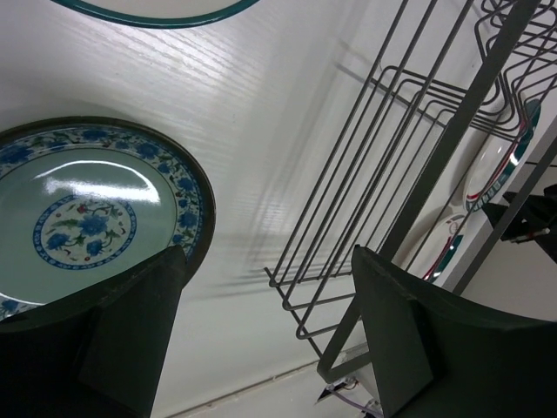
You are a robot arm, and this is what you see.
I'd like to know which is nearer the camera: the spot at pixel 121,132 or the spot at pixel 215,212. the spot at pixel 121,132
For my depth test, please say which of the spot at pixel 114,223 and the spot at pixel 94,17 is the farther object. the spot at pixel 114,223
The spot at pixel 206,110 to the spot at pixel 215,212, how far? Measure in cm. about 6.7cm
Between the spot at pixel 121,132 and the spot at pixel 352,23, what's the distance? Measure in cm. about 17.8cm
